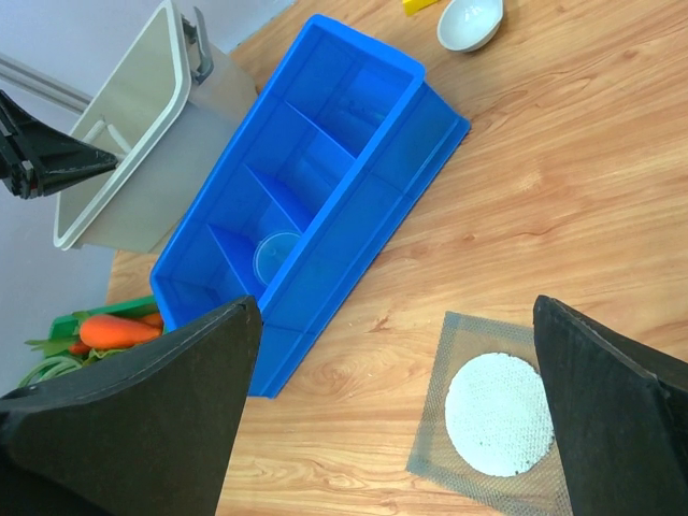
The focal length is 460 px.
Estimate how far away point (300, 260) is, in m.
0.382
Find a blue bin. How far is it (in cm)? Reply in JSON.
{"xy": [316, 187], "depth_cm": 51.2}
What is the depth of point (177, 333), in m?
0.109
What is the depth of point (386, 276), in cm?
42.6
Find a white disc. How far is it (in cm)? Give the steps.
Location: (497, 413)
Edges: (481, 355), (512, 476)
Size in the image = √((512 - 481)² + (476 - 355)²) = 125 px
Actual size ≈ 8.4 cm
Distance from the camera = focal length × actual size / size in the image = 460 × 8.4 / 125 = 30.9 cm
